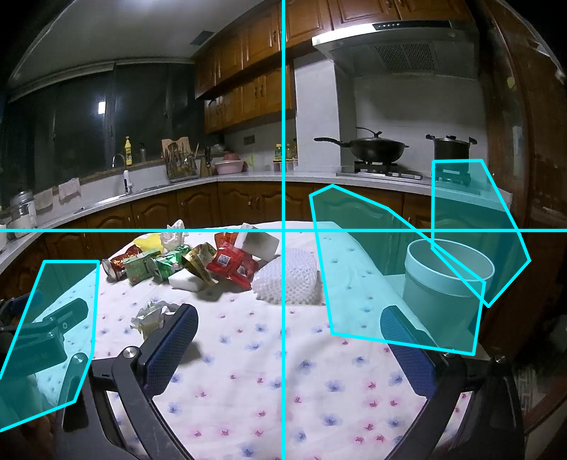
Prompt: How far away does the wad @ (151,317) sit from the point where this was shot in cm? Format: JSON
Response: {"value_cm": 18.9}

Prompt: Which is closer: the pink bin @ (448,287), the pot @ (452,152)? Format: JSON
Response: {"value": "pink bin"}

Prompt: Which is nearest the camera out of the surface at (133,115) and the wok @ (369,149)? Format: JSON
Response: {"value": "wok @ (369,149)"}

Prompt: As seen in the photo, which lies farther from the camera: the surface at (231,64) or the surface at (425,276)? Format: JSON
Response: {"value": "surface at (231,64)"}

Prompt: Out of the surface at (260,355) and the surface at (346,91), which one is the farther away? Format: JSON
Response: {"value": "surface at (346,91)"}

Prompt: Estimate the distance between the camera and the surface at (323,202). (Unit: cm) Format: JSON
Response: {"value_cm": 106.9}

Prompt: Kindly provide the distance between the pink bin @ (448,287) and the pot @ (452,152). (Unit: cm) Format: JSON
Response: {"value_cm": 87.1}

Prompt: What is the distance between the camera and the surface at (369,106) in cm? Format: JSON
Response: {"value_cm": 121.4}

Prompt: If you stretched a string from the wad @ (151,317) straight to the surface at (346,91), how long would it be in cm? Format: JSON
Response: {"value_cm": 154.6}

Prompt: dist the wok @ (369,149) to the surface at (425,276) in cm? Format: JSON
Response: {"value_cm": 92.2}

